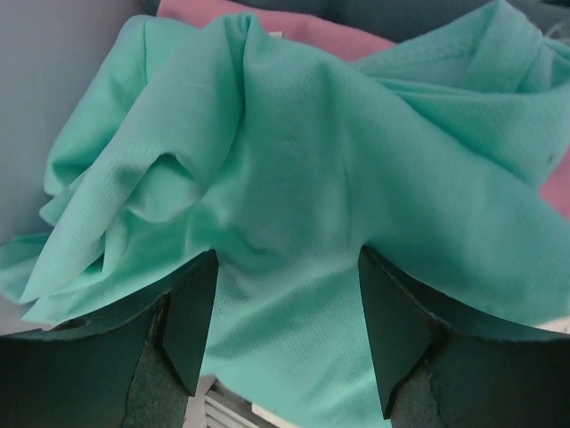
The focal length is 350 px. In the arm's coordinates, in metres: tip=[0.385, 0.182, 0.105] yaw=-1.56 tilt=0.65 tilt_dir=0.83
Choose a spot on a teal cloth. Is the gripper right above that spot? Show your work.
Teal cloth: at (226, 137)
Spot straight below the gripper: (286, 259)
Error right in the picture ≈ -0.017 m
Error up in the picture ≈ 0.052 m
Picture right, in the arm's axes = (cos(yaw), sin(yaw)) = (cos(-1.56), sin(-1.56)) = (0.011, -1.000)
Picture up, in the arm's axes = (-sin(yaw), cos(yaw)) = (1.000, 0.011)
Move = error right · picture right + error up · picture up = -0.017 · (0.011, -1.000) + 0.052 · (1.000, 0.011) = (0.052, 0.018) m
Target = tip + move = (0.385, 0.182) + (0.052, 0.018) = (0.437, 0.200) m
Distance to move = √(0.052² + 0.018²) = 0.055 m
Lined up (within 0.02 m)? 0.055 ≥ 0.02, so no
